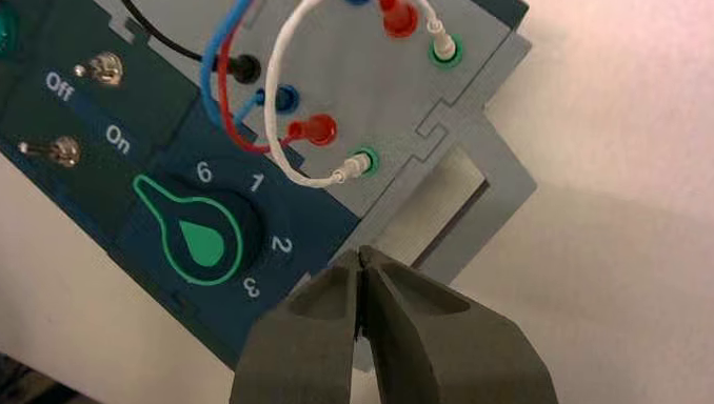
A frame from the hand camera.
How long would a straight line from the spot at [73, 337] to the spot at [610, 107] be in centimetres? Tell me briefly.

Looks like 43.5 cm.

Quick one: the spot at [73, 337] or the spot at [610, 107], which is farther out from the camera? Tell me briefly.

That's the spot at [73, 337].

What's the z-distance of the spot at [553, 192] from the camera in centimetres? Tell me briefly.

Depth: 26.1 cm.

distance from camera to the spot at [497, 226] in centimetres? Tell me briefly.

Estimated at 18.7 cm.

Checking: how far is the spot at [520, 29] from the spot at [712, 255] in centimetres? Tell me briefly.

15.8 cm or so.

